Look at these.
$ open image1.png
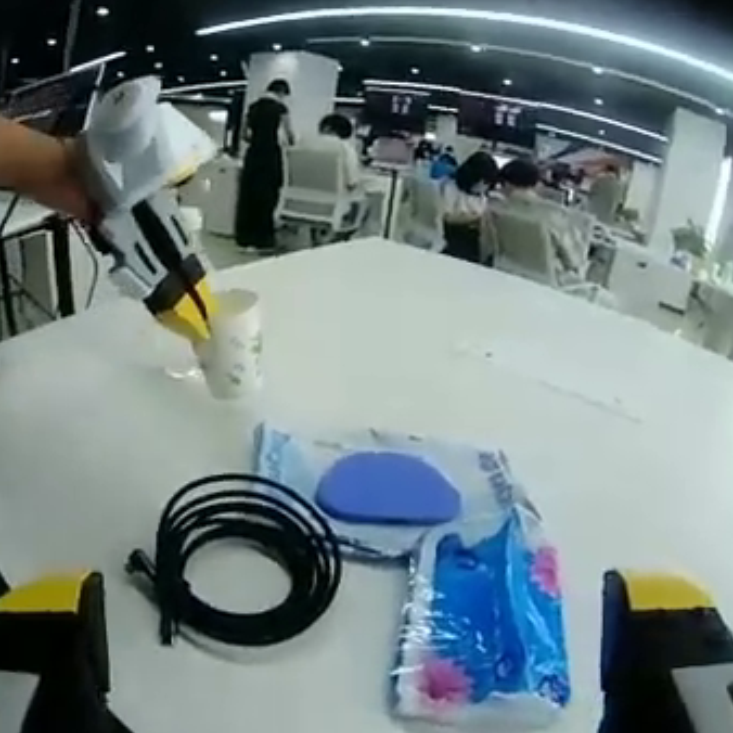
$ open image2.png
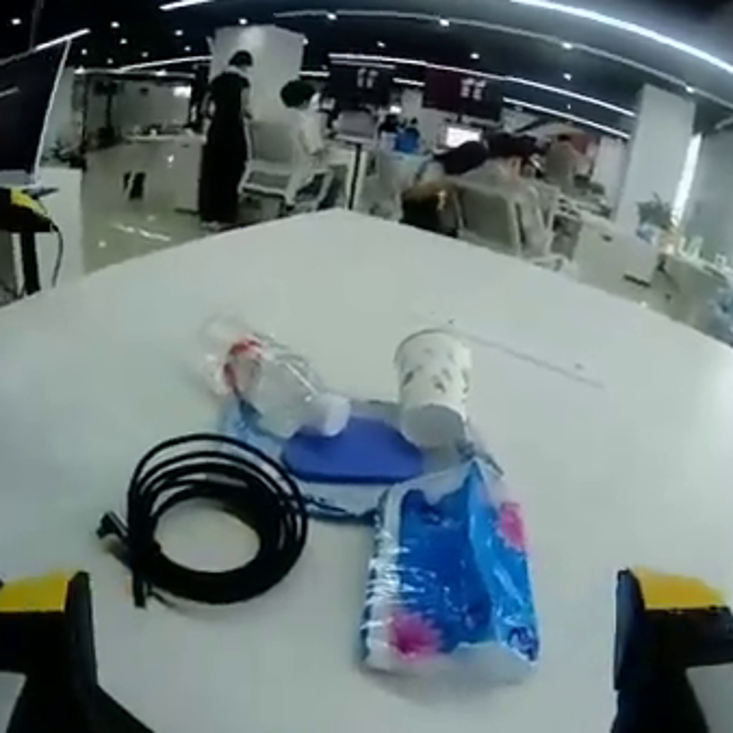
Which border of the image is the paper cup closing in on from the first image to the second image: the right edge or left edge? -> right edge
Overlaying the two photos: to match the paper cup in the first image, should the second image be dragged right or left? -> left
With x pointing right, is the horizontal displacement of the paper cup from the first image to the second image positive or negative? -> positive
